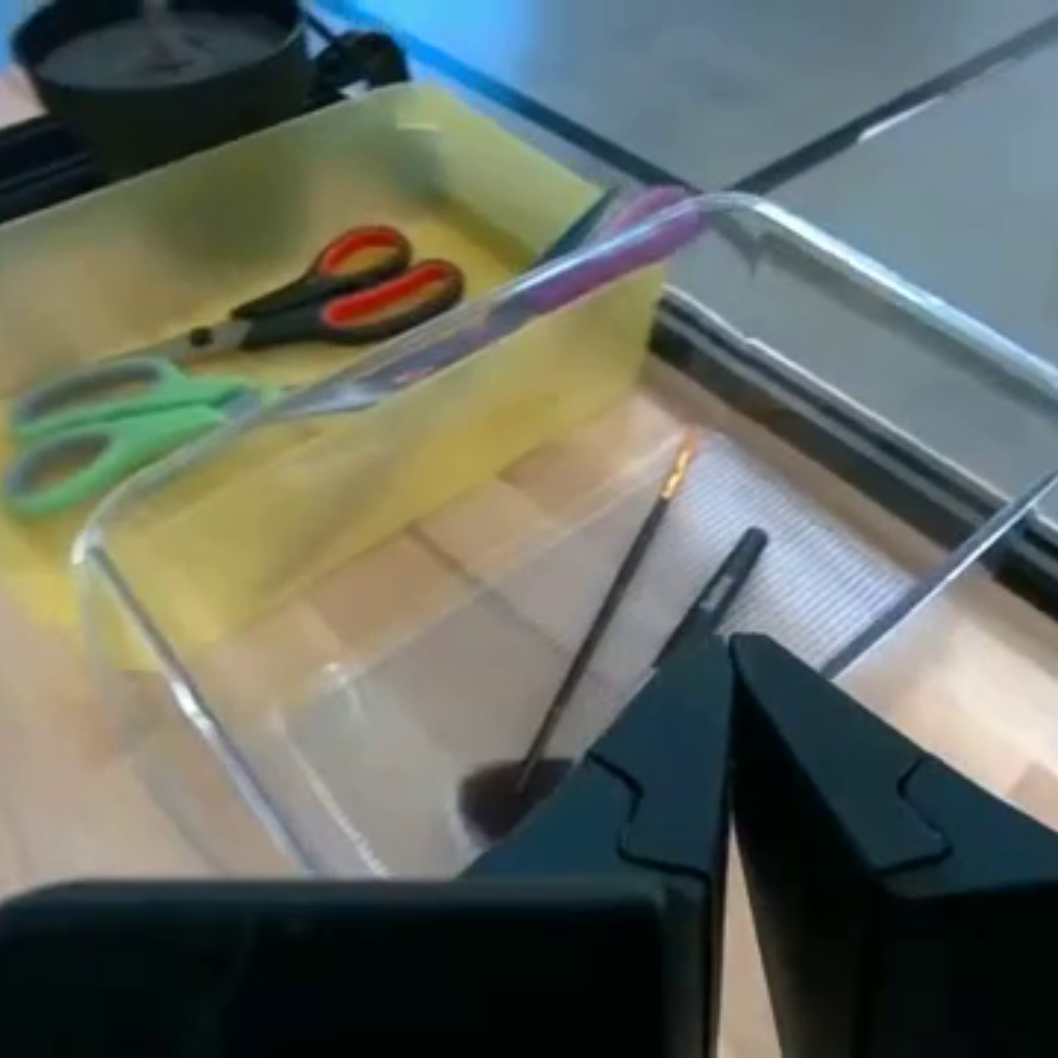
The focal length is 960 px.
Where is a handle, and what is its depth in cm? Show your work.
Location: (371, 312)
Endpoints: (264, 349), (461, 280)
Size in pixels = sqrt((461 - 264)^2 + (349 - 280)^2) = 209 px
Real size: about 9.2 cm
Distance from the camera = focal length * real size / size in pixels = 960 * 9.2 / 209 = 42.3 cm
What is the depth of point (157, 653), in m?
0.216
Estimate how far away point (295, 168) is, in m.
0.435
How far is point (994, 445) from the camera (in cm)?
32.7
